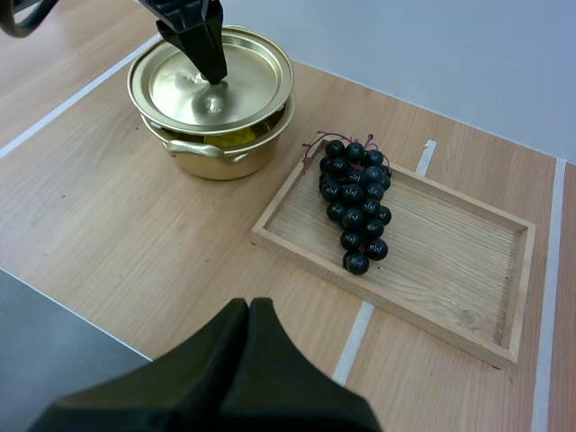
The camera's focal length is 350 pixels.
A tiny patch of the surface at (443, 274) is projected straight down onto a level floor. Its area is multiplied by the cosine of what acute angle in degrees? 1
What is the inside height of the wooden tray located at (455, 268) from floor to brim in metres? 0.017
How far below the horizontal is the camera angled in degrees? 57
